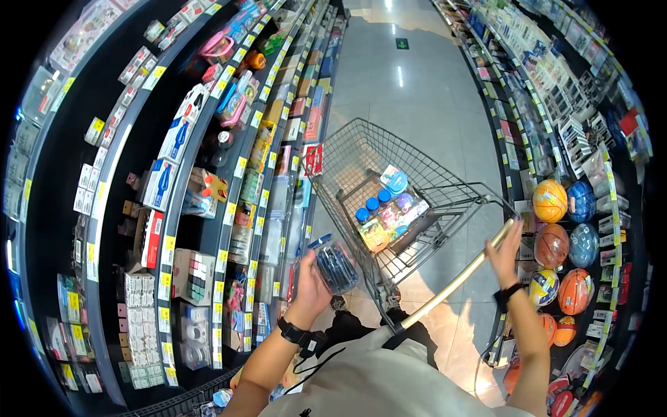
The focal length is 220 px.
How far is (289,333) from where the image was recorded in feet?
1.22

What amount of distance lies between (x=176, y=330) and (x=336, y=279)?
70.3 cm

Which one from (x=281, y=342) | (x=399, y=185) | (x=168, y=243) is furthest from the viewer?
(x=399, y=185)

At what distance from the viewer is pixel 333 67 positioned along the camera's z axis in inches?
66.22

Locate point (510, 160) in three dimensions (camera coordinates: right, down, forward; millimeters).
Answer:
(1291, -358, 1111)

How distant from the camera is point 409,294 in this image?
124.7cm

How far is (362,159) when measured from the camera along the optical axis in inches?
45.30

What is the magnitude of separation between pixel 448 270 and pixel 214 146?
1.52 meters

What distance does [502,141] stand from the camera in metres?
1.18

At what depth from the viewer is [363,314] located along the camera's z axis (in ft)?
4.46

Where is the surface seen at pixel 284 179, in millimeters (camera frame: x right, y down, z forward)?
(-261, -168, 1176)

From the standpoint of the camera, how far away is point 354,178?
3.731 feet

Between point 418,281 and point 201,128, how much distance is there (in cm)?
139.8

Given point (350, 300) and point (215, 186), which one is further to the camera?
point (350, 300)

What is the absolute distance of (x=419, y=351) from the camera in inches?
17.36

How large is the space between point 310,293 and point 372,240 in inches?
25.52

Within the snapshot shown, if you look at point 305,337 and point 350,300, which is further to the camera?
point 350,300

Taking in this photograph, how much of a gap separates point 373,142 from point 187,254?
3.213ft

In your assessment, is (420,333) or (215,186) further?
(215,186)

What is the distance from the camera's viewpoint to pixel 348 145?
1.07 metres

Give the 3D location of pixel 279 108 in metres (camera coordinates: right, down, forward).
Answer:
(-0.275, -0.540, 1.025)

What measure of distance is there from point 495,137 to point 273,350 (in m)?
1.87

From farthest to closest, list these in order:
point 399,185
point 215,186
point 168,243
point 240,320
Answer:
point 399,185, point 240,320, point 215,186, point 168,243
